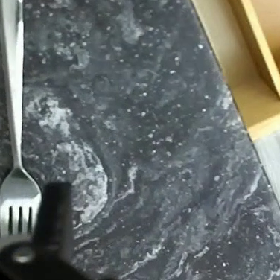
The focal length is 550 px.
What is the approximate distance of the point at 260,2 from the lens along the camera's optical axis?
454 millimetres

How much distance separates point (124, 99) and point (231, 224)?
118 millimetres

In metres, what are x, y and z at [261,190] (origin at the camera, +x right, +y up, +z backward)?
(0.080, -0.033, -0.362)

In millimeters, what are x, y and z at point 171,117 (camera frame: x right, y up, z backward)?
(19, 14, -333)

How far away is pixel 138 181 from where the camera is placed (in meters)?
0.350

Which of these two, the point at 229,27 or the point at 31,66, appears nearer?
the point at 31,66

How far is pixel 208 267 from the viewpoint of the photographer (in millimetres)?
386

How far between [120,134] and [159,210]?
6.2 centimetres

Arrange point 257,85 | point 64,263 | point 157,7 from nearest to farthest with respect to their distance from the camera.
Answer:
point 64,263 → point 157,7 → point 257,85

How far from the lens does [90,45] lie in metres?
0.308

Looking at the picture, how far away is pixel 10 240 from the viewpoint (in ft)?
1.135

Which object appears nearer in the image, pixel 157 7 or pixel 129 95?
pixel 157 7

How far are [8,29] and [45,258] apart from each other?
0.208m

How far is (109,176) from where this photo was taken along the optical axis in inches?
13.65

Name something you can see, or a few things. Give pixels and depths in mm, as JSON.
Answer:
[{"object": "fork", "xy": [14, 66], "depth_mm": 305}]

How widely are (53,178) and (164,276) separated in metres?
0.111

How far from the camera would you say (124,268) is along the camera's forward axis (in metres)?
0.380

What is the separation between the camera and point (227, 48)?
47.2 centimetres
